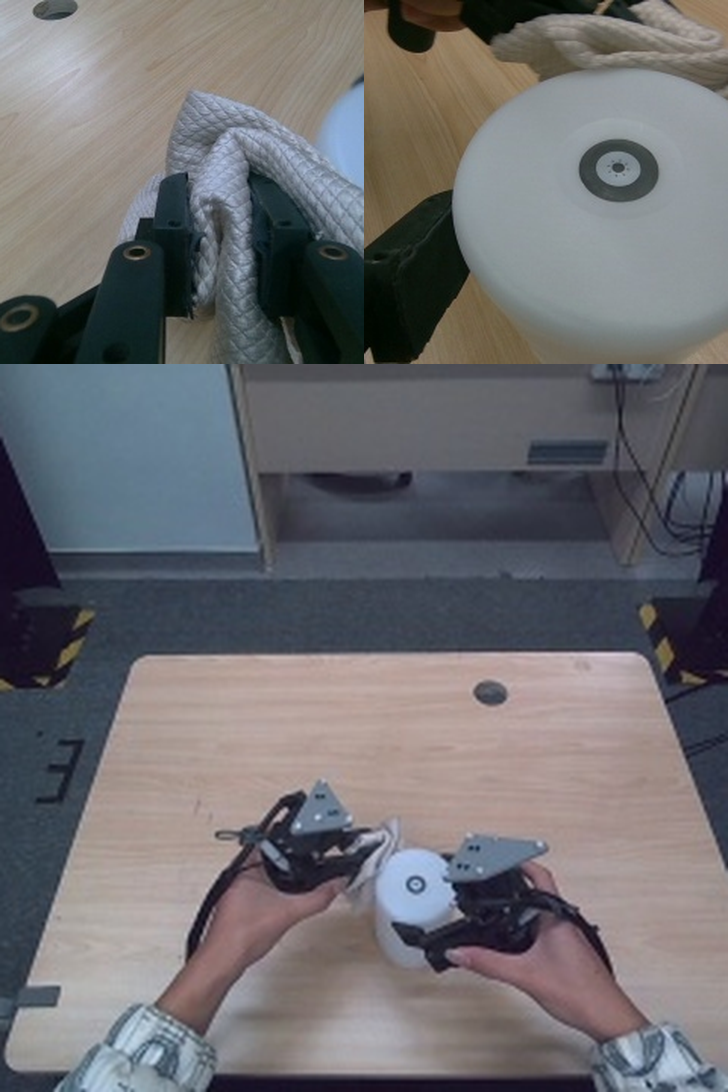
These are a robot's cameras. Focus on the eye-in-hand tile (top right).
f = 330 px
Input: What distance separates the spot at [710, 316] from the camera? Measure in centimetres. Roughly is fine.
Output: Roughly 5 cm
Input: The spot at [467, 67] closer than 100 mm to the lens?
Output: No
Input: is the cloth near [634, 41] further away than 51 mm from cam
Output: Yes
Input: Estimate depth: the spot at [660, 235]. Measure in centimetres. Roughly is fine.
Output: Roughly 6 cm
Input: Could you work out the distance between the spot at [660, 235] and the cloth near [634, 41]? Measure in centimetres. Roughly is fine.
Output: Roughly 7 cm
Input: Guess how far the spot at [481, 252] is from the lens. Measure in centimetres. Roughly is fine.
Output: Roughly 6 cm
